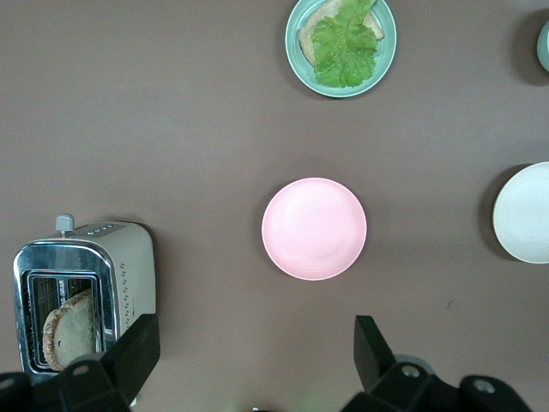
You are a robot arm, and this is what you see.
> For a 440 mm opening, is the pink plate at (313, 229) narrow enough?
yes
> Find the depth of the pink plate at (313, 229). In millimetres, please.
649 mm
